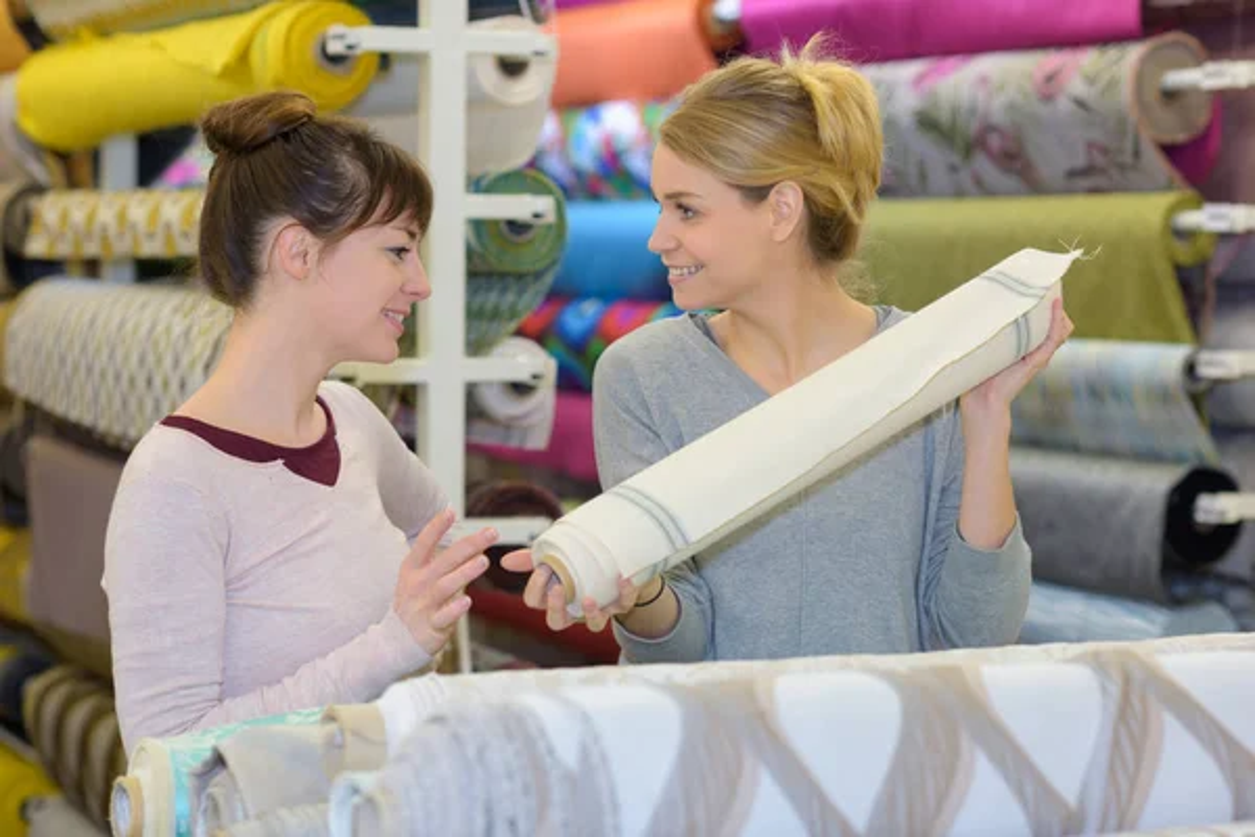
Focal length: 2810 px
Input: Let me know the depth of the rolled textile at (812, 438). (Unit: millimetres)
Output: 2267 millimetres
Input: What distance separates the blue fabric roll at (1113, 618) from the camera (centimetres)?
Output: 335.6 centimetres
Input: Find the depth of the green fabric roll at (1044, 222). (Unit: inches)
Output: 133.5 inches
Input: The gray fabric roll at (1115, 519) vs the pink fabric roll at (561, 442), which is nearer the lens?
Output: the gray fabric roll
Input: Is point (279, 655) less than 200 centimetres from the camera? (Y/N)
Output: N
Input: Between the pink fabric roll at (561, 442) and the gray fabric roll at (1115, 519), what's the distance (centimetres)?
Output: 109.6 centimetres
